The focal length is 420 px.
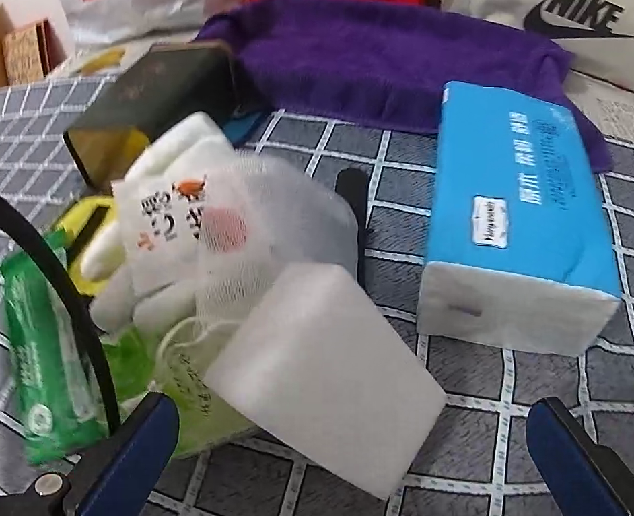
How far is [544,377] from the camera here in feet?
0.56

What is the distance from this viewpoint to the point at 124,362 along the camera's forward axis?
143mm

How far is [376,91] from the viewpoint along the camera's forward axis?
0.911 ft

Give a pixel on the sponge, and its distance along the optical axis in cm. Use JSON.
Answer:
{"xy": [324, 368], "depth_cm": 11.9}

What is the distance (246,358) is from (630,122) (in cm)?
42.5

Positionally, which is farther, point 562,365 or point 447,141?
point 447,141

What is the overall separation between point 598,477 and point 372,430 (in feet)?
0.26

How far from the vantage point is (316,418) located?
4.66 inches

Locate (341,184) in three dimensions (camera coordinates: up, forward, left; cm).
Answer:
(4.7, 26.4, -1.5)

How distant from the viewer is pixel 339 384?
0.12 metres

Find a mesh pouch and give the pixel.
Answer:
[270, 219]

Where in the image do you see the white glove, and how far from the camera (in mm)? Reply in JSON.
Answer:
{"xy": [186, 141], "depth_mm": 214}

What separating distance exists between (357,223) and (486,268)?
0.10 metres

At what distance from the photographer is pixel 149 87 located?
0.25 meters

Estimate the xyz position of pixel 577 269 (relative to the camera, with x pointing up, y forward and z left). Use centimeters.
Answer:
(-0.4, 14.3, -10.5)

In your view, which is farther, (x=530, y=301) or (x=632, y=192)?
(x=632, y=192)

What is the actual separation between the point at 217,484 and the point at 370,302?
0.11 meters

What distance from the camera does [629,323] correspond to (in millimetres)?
183

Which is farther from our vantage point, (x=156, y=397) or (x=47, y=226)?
(x=47, y=226)

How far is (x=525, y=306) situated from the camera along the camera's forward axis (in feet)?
0.51
